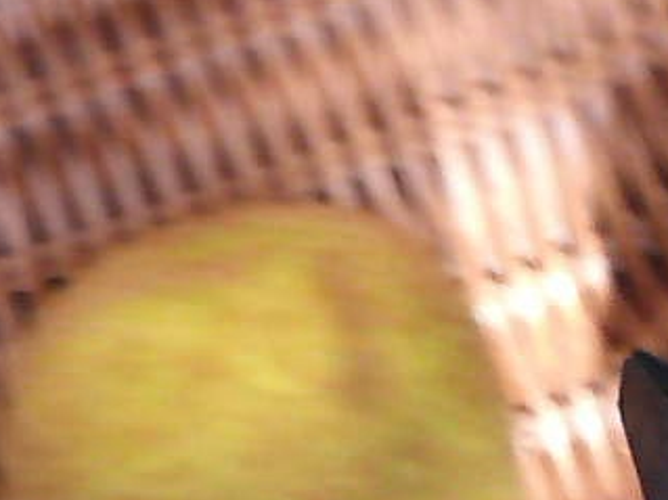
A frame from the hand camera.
1. how far away is the yellowish fruit @ (269, 438) from the camera in this shot
In millimeters, please.
Approx. 88 mm
2. Find the distance between the spot at (629, 354) and the camera. In millimeters, please.
Approx. 139 mm
3. What distance separates the spot at (591, 469) from the camera? In millimeters, please.
Approx. 144 mm
4. Length of the straight line joining the yellowish fruit @ (269, 438) and the spot at (591, 469)? In millimeters, please.
Approx. 72 mm
